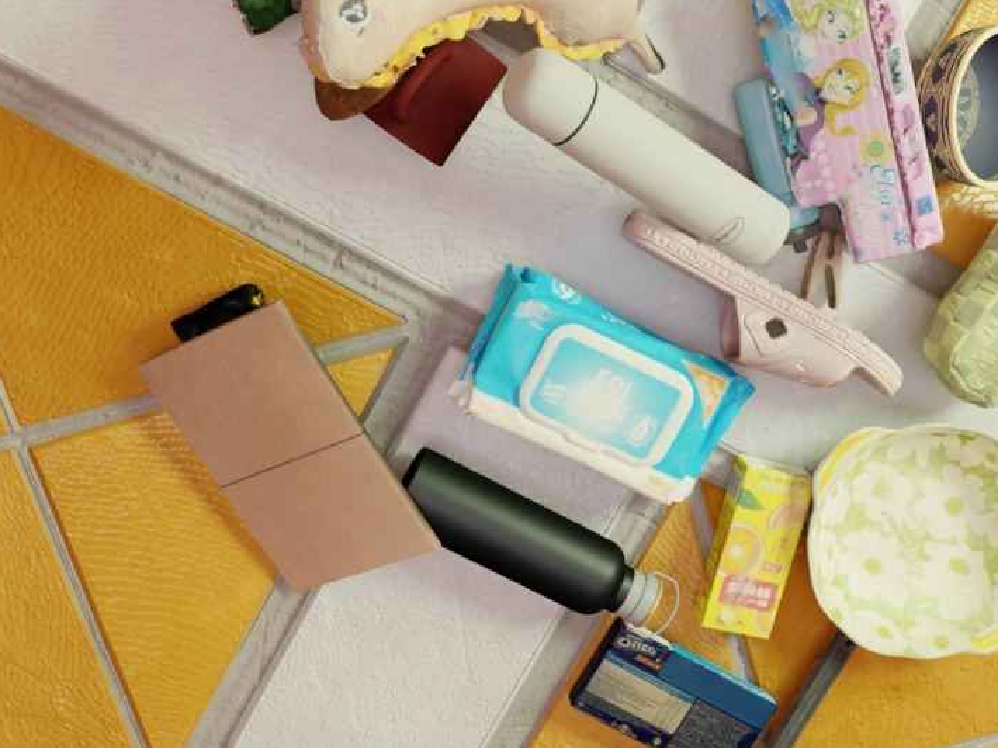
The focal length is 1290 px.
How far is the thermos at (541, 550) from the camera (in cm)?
97.4
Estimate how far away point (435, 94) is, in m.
0.833
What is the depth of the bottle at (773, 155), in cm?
93.9
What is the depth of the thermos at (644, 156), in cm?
86.3
